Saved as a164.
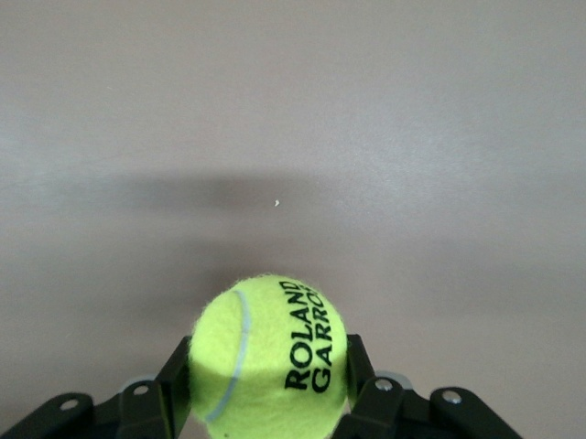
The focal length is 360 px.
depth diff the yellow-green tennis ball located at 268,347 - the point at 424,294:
-18.4 cm
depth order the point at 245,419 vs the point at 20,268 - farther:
the point at 20,268
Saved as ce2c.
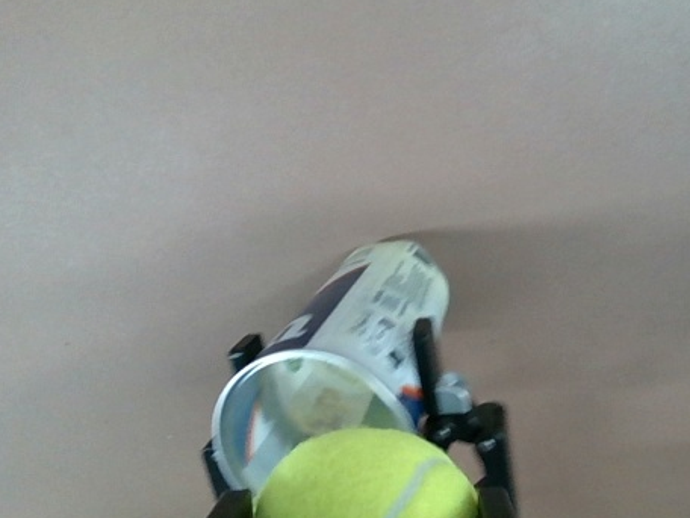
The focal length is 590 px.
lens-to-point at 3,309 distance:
49.6 cm
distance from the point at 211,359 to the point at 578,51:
33.6 cm
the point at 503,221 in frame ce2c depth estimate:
38.0 cm
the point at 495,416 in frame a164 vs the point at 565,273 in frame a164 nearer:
the point at 495,416 in frame a164
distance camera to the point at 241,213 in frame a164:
30.0 cm
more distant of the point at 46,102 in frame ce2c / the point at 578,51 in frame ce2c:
the point at 46,102 in frame ce2c
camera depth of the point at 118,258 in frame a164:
31.0 cm
